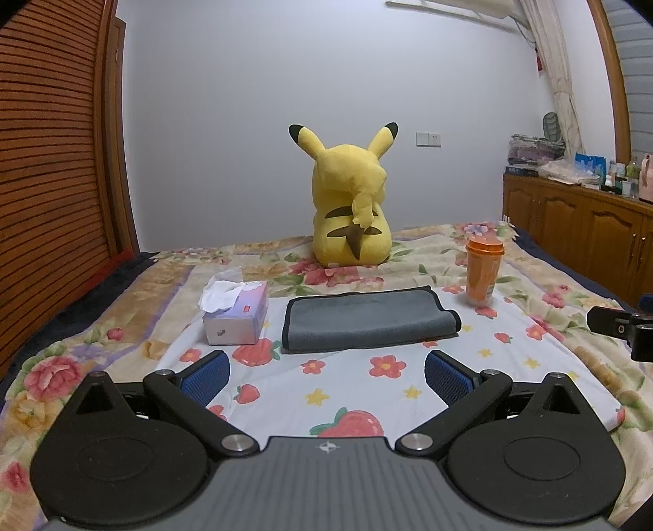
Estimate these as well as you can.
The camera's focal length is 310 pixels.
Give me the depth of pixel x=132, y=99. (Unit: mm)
1400 mm
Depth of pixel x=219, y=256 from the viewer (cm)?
101.1 cm
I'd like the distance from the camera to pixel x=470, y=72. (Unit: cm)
151.6 cm
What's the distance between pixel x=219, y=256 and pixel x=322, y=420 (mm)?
814 mm
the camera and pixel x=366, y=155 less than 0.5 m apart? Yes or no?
no
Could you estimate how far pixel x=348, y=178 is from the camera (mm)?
775 mm
